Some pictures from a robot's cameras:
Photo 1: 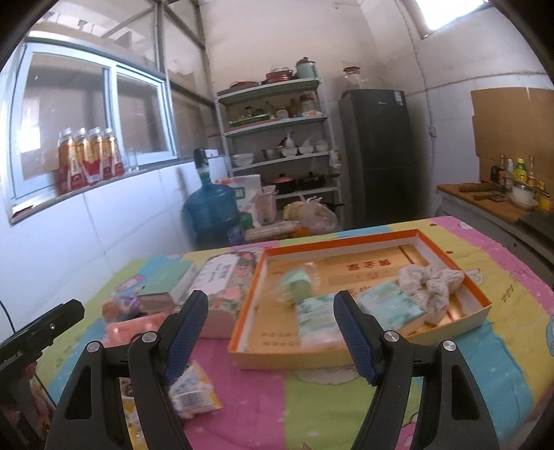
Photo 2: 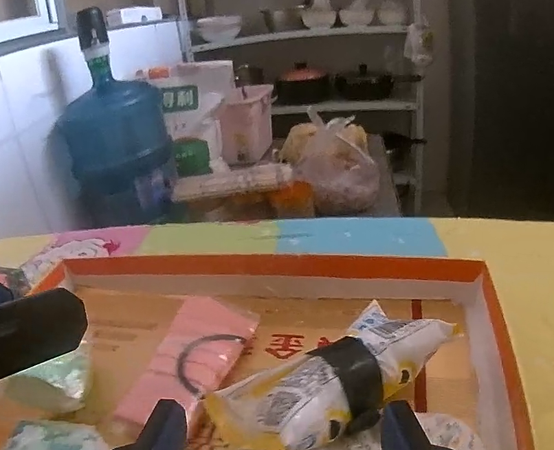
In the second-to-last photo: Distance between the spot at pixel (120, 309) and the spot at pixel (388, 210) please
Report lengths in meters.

2.04 m.

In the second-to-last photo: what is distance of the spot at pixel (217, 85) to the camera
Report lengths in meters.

1.88 m.

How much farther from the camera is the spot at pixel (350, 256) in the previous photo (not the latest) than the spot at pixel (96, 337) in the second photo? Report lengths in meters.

0.10 m.

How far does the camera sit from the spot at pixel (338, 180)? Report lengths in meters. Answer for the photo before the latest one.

1.87 m.

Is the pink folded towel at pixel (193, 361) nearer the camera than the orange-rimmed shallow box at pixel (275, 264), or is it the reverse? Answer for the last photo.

The pink folded towel.

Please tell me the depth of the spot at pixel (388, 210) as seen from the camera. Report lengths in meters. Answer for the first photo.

1.77 m.

